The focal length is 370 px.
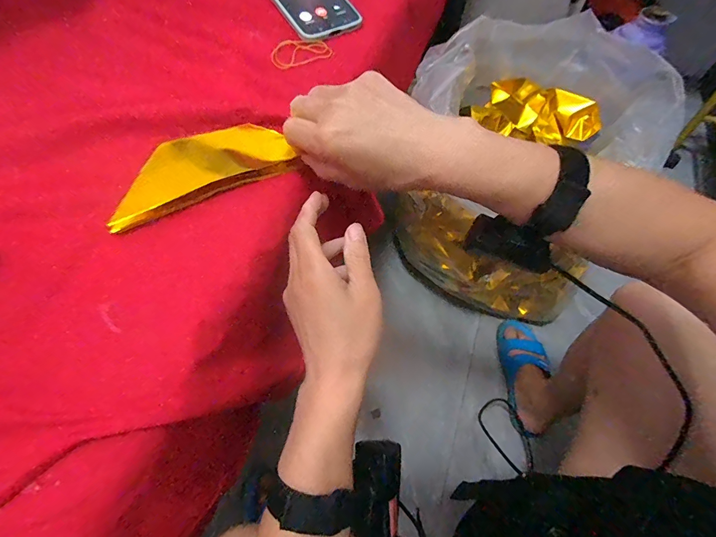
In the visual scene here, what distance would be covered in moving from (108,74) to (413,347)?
696 mm

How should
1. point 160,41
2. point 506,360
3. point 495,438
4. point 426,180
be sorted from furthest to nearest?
point 506,360, point 495,438, point 160,41, point 426,180

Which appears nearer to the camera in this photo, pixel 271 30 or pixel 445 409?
pixel 271 30

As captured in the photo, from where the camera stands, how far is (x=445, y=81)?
527mm

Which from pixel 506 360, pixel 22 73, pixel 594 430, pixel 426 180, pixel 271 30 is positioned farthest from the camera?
pixel 506 360

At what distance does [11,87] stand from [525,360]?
85.6cm

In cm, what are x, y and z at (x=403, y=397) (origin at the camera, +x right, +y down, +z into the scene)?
(9.7, 27.3, 77.8)

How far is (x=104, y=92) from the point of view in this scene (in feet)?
1.021

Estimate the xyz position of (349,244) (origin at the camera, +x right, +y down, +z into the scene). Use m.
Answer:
(-0.006, -0.018, 0.272)

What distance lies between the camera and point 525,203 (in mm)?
263

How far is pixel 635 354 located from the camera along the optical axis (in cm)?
40.6

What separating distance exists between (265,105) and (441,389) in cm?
66.2

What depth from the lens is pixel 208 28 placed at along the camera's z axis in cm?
36.0

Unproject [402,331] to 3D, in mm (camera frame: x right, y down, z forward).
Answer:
(101, 142, 828)

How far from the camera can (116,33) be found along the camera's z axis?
0.329 meters

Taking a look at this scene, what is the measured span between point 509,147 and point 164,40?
32.5 cm

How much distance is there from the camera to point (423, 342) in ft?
2.712

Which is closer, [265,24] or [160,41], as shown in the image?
[160,41]

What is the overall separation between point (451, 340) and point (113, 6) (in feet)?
2.552

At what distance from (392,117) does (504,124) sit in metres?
0.469

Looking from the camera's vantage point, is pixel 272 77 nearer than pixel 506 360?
Yes

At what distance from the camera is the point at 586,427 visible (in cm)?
42.6

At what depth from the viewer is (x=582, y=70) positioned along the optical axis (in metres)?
0.669
